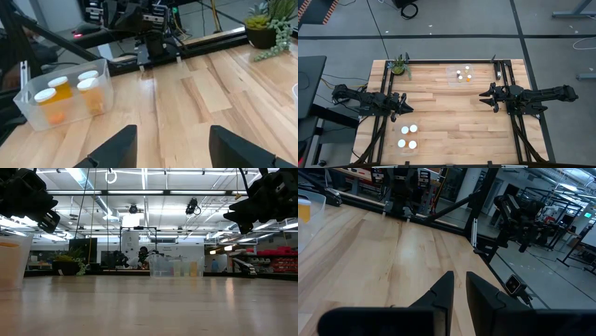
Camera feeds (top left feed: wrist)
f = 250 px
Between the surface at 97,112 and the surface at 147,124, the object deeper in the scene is the surface at 97,112.
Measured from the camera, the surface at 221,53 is 686 mm away.
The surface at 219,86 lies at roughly 523 mm from the camera.
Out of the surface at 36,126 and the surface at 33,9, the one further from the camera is the surface at 33,9.
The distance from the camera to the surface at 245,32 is 728 mm.
